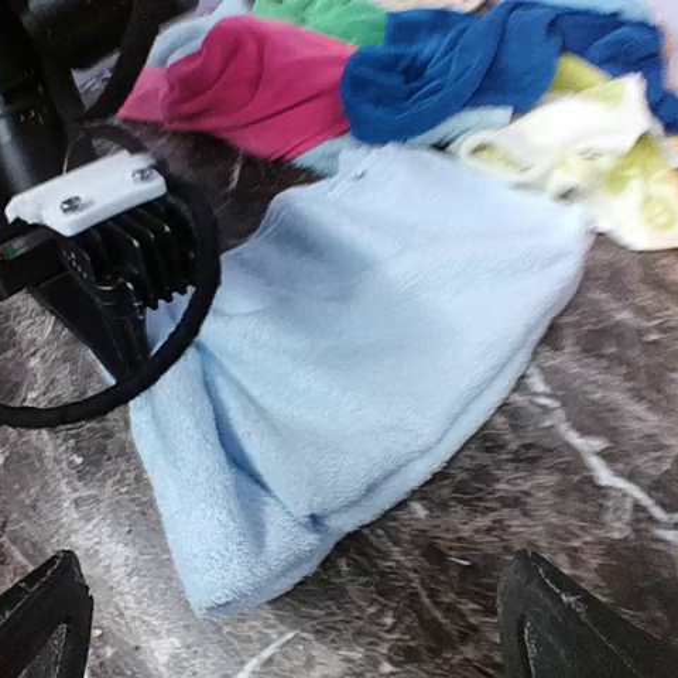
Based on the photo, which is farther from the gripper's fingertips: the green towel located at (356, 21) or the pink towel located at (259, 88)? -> the green towel
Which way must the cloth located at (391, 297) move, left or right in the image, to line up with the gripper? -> left
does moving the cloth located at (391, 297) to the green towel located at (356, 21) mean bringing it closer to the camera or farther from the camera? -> farther
